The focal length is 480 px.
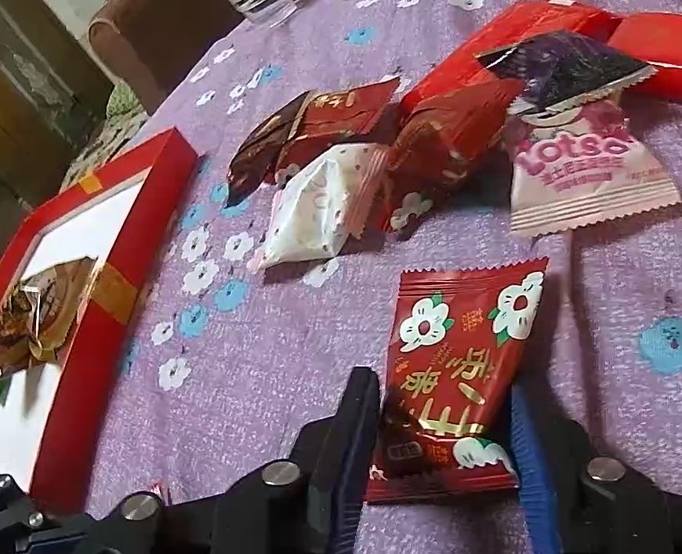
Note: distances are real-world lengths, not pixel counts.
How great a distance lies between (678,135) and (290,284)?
6.43 inches

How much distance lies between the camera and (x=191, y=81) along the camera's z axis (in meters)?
0.477

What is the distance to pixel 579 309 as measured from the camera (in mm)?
124

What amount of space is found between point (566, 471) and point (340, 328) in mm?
107

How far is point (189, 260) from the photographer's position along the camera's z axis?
0.863ft

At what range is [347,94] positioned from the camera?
234mm

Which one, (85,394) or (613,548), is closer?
(613,548)

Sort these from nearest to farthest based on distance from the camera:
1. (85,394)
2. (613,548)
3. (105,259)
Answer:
1. (613,548)
2. (85,394)
3. (105,259)

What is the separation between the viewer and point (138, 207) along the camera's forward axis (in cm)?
28.5

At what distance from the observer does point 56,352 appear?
262 millimetres

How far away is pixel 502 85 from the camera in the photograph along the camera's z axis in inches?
6.13

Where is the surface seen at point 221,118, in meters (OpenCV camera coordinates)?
(-0.102, -0.127, 0.374)

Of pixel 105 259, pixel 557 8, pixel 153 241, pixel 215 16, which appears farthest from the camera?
pixel 215 16

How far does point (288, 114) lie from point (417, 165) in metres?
0.114

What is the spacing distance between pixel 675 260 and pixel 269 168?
199 mm

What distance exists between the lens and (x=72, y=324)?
276mm

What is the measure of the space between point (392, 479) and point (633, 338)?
75 millimetres

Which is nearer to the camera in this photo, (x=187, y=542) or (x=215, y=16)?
(x=187, y=542)

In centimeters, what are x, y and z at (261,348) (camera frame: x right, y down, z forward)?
(-3.2, 2.8, 19.0)

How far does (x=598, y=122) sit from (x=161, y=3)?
1.476 m

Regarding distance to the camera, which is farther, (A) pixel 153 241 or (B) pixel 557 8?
(A) pixel 153 241

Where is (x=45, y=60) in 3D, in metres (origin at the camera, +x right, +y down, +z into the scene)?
(-2.131, -1.410, 2.635)

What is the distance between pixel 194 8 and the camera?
1.304 metres
